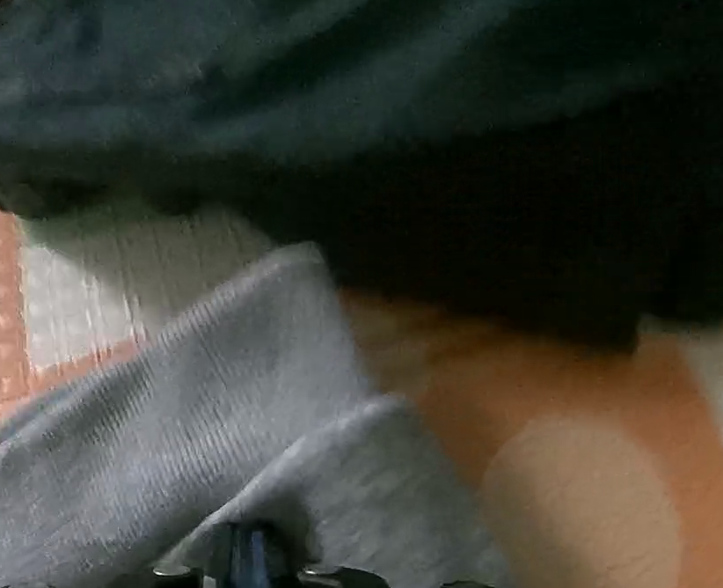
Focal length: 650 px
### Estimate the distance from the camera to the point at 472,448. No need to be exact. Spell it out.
twenty-one centimetres

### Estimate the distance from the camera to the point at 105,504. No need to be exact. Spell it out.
fifteen centimetres

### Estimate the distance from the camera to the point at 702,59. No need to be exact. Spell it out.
twenty centimetres

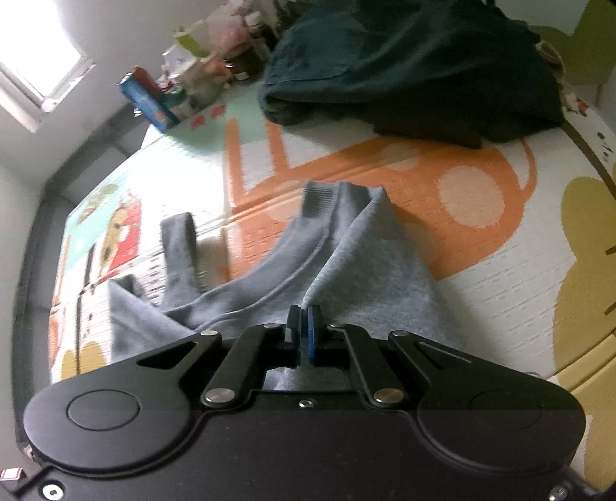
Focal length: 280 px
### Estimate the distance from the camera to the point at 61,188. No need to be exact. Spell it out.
one hundred twenty-eight centimetres

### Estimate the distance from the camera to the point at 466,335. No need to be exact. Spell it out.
twenty-one centimetres

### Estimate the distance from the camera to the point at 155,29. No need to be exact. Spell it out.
eighty-one centimetres

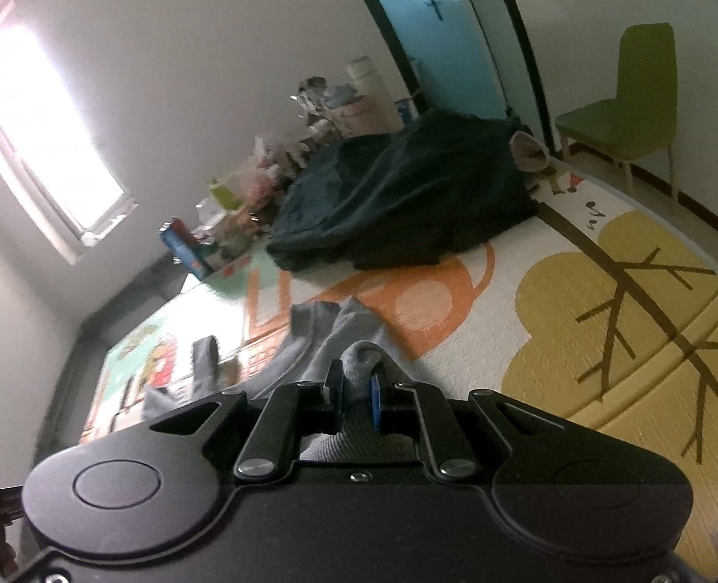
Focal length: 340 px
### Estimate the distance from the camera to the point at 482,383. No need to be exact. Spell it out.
thirty centimetres

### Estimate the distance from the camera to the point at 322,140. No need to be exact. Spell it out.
seventy-two centimetres

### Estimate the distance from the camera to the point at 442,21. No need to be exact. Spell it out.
one hundred fifty-one centimetres

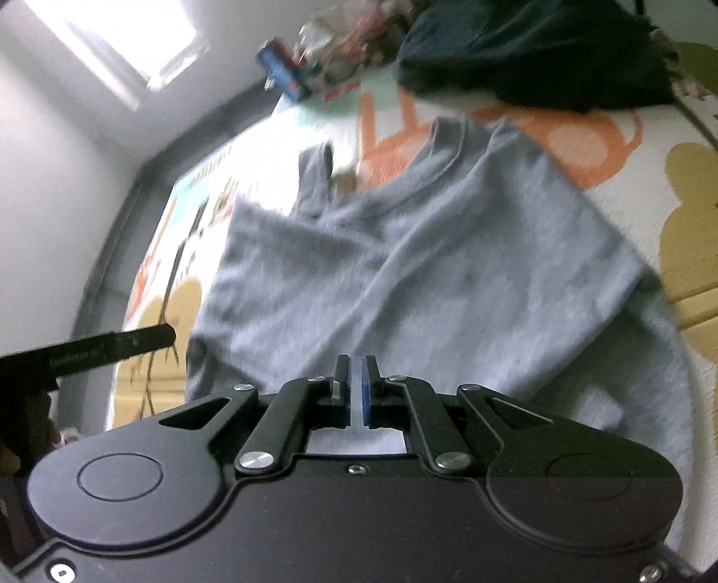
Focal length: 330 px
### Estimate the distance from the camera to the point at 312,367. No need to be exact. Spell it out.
twenty-nine centimetres

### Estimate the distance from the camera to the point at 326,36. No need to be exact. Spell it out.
fifty-eight centimetres

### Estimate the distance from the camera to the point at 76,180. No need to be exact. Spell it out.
one hundred seventeen centimetres

